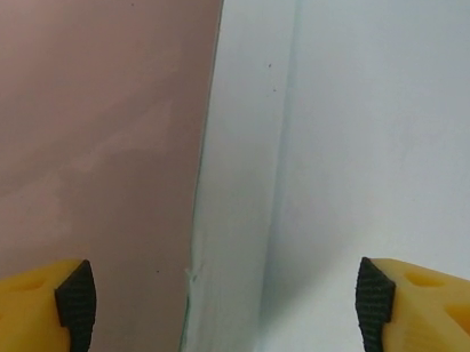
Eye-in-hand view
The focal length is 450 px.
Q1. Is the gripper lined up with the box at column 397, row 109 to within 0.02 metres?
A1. no

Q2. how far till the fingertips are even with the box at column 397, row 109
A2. Something like 2.1 inches.

